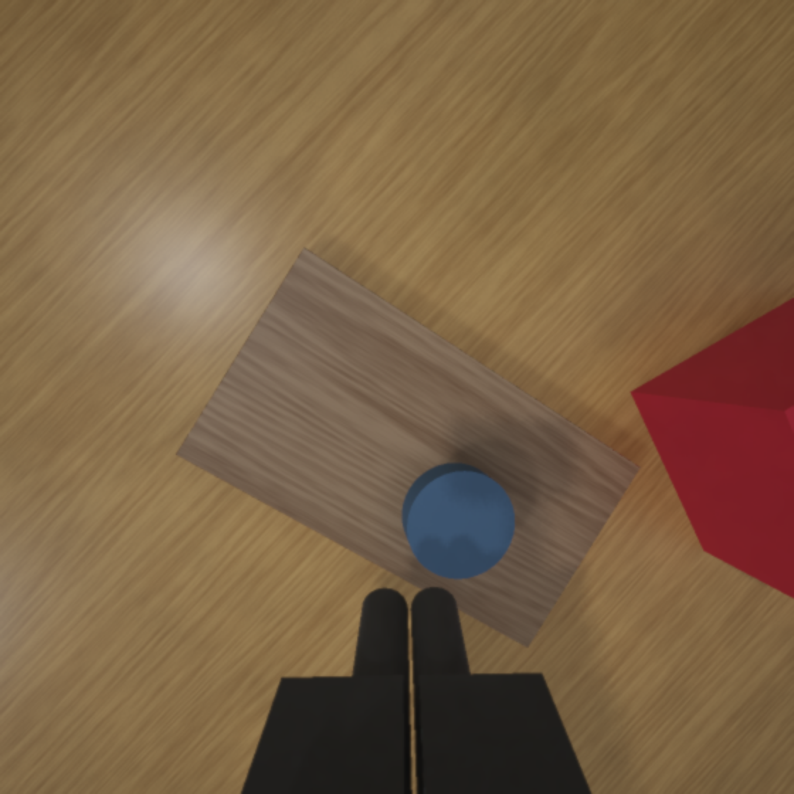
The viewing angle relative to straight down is 9°.
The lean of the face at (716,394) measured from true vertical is 1°.
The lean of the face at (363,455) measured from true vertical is 90°.
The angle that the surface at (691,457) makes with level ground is 90°.
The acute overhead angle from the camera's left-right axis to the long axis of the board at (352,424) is 32°.
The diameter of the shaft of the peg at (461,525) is 5 cm.
